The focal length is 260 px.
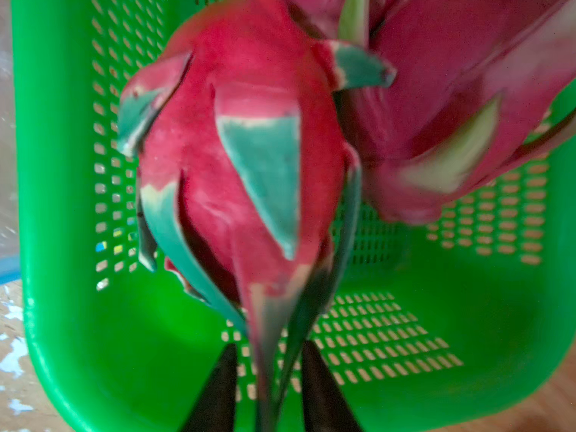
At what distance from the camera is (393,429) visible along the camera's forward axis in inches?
4.79

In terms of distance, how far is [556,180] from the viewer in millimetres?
155

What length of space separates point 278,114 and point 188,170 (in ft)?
0.108

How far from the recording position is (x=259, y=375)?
75 millimetres

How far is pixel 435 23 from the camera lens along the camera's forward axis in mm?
119

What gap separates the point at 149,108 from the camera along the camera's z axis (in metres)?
0.085

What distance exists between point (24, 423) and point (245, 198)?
0.744 feet

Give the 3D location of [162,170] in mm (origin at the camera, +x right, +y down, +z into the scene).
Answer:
(-42, -14, 81)

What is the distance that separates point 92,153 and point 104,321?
0.203 feet

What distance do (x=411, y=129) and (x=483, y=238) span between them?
0.341 feet

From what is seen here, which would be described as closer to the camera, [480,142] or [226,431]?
[226,431]

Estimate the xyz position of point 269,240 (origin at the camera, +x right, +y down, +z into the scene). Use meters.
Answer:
(-0.006, 0.007, 0.079)

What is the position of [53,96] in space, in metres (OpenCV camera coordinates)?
(-0.079, -0.037, 0.079)

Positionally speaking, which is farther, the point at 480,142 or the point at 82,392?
the point at 480,142

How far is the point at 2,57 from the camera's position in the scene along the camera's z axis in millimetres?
145

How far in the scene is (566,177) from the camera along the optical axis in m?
0.153

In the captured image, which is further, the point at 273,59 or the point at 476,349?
the point at 476,349

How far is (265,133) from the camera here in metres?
0.078

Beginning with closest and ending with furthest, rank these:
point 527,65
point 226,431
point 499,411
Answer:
point 226,431 < point 527,65 < point 499,411

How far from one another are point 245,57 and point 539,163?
0.589 feet

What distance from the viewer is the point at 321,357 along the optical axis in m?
0.086

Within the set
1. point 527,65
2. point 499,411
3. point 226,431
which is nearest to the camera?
point 226,431

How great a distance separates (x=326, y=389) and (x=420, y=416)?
8.6cm
